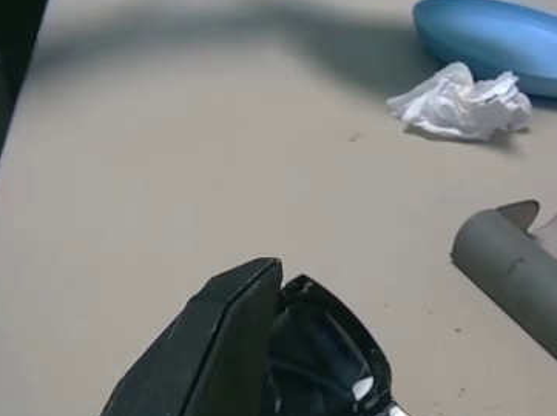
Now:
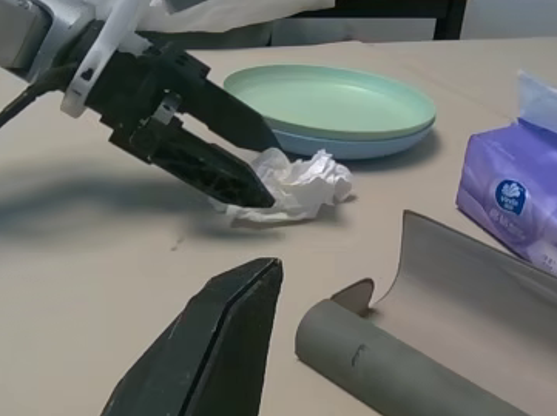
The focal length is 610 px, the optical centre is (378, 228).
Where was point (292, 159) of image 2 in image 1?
[475, 78]
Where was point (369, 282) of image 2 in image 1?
[535, 204]
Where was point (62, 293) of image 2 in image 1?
[248, 157]
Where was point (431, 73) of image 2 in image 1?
out of view
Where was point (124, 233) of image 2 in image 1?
[306, 118]
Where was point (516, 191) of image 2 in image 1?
out of view
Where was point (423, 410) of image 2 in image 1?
out of view
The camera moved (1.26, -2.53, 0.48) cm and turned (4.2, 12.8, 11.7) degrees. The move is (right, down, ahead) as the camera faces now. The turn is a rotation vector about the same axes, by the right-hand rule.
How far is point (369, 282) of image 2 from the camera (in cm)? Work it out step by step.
In image 1: (535, 204)
Lens distortion: small
With the camera's turn undone = (535, 204) rotated by (-4.2, -12.8, -11.7) degrees = (393, 232)
Shift in y = 232 - 282 = -50 px
Pixels from centre = 232 - 228 = 4 px
Depth = (focal length * move down - pixels from centre * move ahead) / shift = (610 * (-2.53) - 4 * 0.48) / (-50) = (-1543.3 - 1.92) / (-50) = -1545.22 / (-50) = 30.9 cm
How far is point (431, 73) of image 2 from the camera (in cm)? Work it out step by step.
In image 1: out of view, so can't triangulate
Depth by eye: about 76.9 cm
